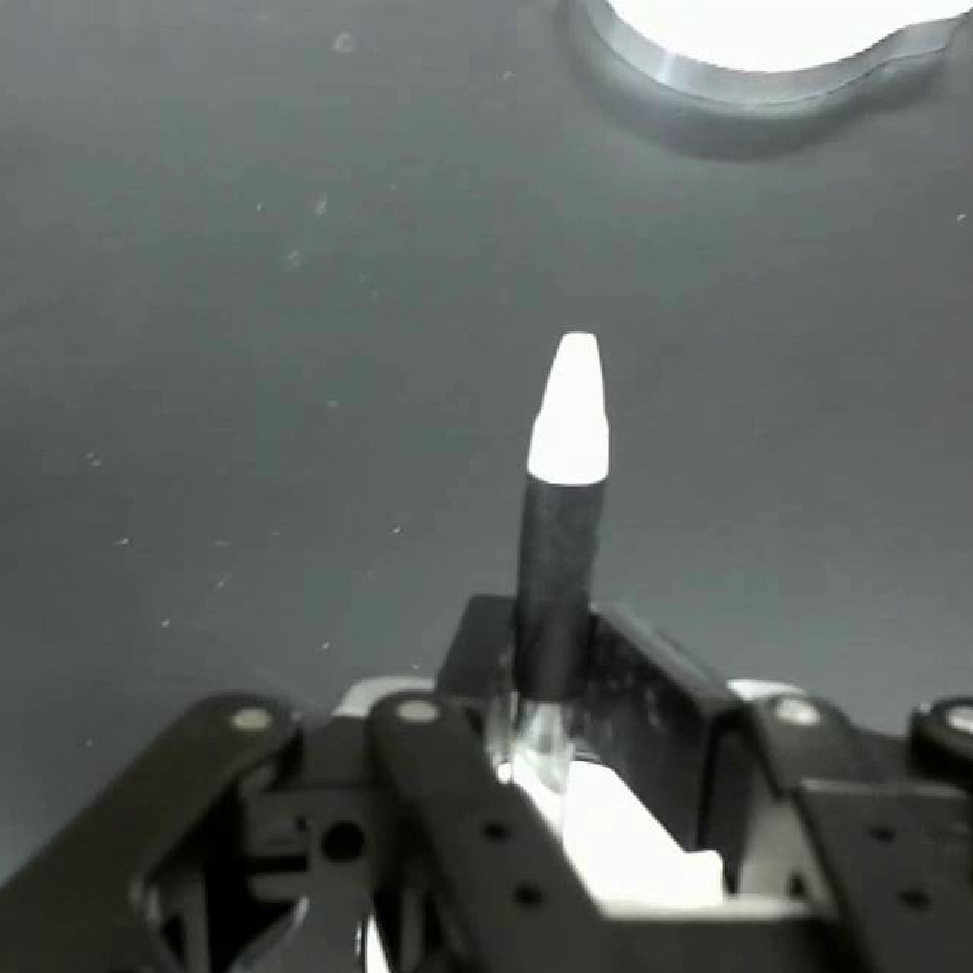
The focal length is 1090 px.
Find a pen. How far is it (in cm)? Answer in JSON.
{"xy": [571, 418], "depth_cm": 15.2}
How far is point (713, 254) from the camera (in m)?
0.433
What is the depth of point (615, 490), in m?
0.395
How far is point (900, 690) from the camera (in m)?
0.365
